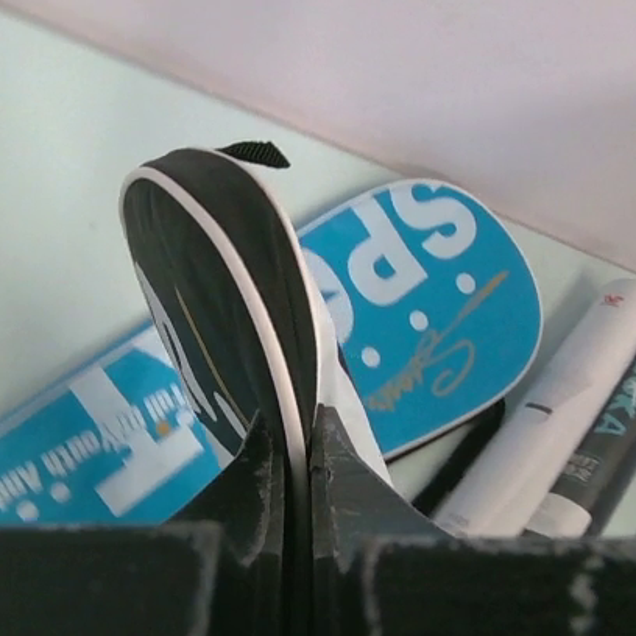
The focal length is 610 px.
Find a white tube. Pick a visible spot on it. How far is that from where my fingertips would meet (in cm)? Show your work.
Where the fingertips would meet: at (303, 420), depth ≈ 14.9 cm
White tube: at (494, 502), depth ≈ 50.8 cm
Forward = object depth - fingertip depth = 50.8 - 14.9 = 35.9 cm
Right of the fingertips ≈ 15.6 cm
Down from the fingertips ≈ 11.2 cm
Straight-line distance = √(forward² + right² + down²) = √(35.9² + 15.6² + 11.2²) = 40.7 cm
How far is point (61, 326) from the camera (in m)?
0.48
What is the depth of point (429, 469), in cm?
55.6
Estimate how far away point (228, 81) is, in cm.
58.5
